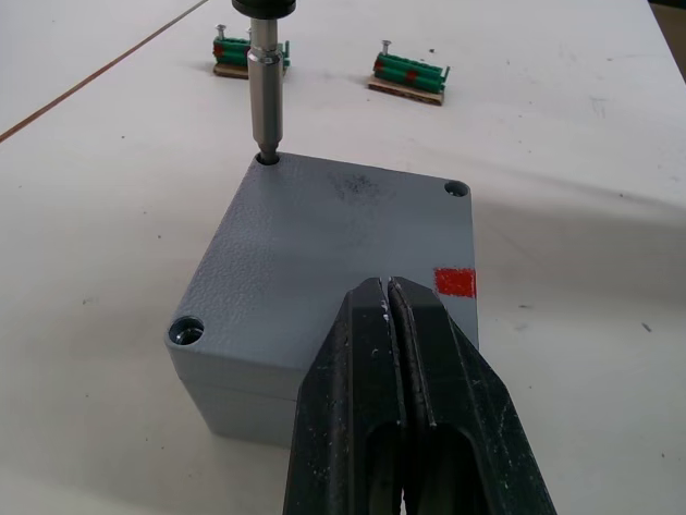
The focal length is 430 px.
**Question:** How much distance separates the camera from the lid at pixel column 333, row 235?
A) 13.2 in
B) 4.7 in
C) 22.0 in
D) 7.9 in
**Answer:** B

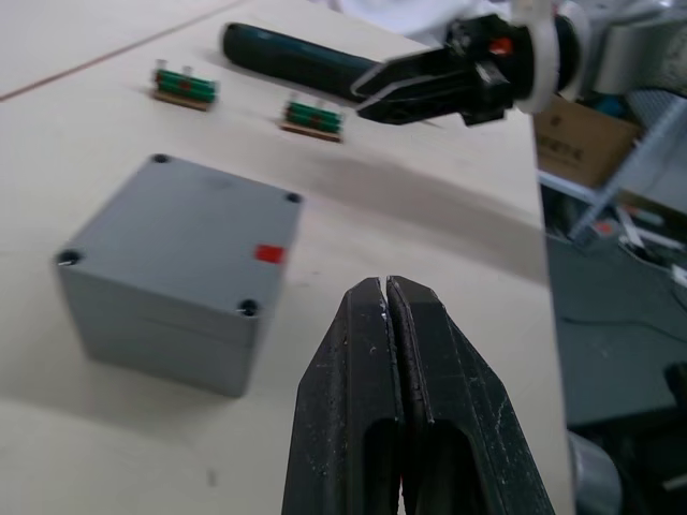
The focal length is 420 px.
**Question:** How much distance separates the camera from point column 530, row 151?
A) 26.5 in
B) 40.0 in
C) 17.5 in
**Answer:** C

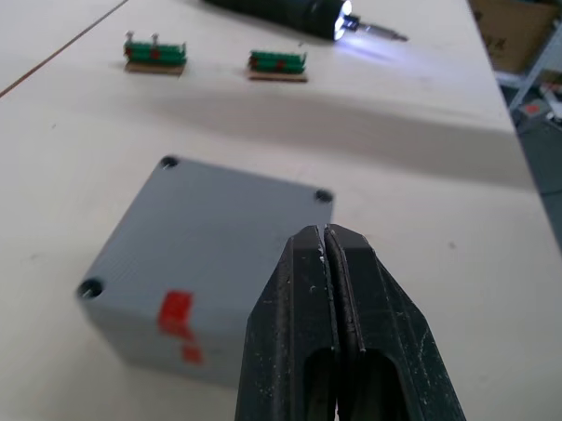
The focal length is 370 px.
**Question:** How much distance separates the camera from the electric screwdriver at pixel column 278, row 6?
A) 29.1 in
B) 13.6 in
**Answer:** B

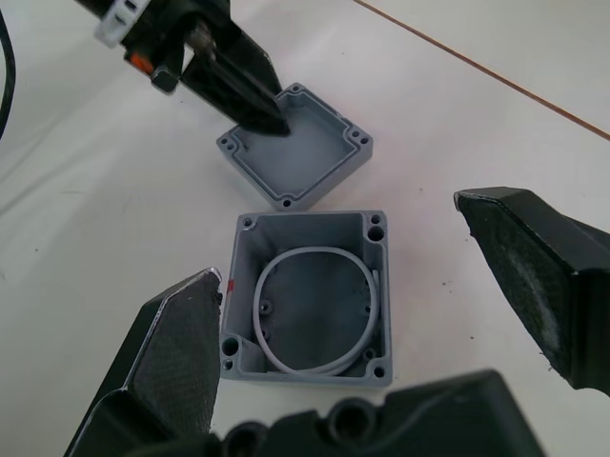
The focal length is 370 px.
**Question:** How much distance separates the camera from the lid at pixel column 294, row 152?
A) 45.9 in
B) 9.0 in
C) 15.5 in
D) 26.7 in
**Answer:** B

